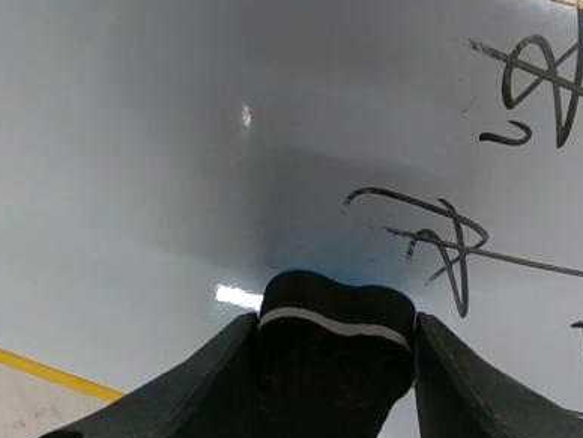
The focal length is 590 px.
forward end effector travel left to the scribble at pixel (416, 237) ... 2.2cm.
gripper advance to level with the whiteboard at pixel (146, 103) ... 3.4cm.
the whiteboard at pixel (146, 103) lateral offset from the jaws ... 4.4cm to the left.
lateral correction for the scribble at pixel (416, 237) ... Right.
